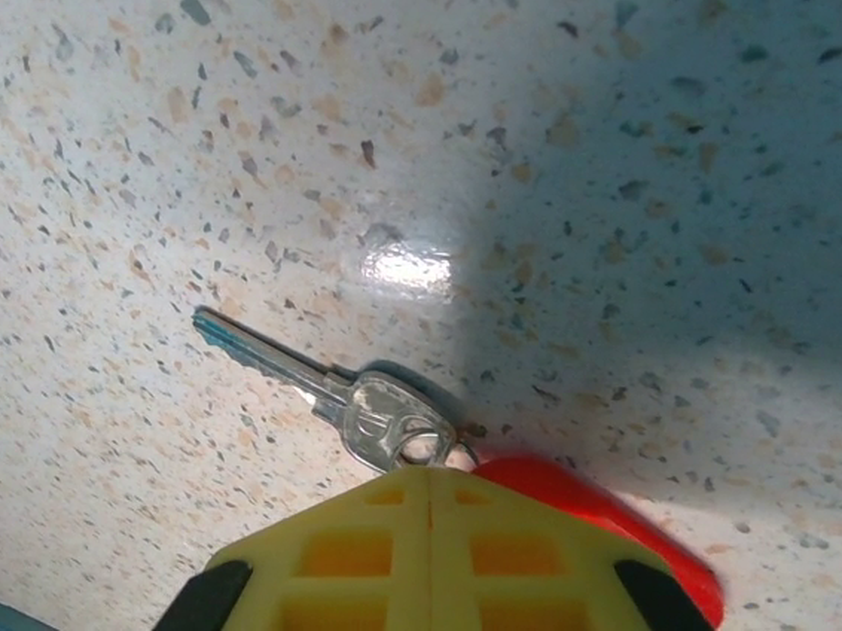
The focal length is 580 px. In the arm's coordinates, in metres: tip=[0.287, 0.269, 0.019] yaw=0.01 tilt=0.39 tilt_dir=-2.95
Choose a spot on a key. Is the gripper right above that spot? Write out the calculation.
Key: pixel (323, 386)
Where the gripper would land: (447, 460)
Error right in the picture: about -0.024 m
Error up in the picture: about 0.007 m
Picture right, in the arm's axes = (cos(yaw), sin(yaw)) = (cos(0.01), sin(0.01)) = (1.000, 0.010)
Picture up, in the arm's axes = (-sin(yaw), cos(yaw)) = (-0.010, 1.000)
Move = error right * picture right + error up * picture up = -0.024 * (1.000, 0.010) + 0.007 * (-0.010, 1.000) = (-0.024, 0.007) m
Target = tip + move = (0.287, 0.269) + (-0.024, 0.007) = (0.263, 0.276) m
Length of the move = sqrt((-0.024)^2 + 0.007^2) = 0.025 m
Lined up (within 0.02 m)? 0.025 >= 0.02, so no
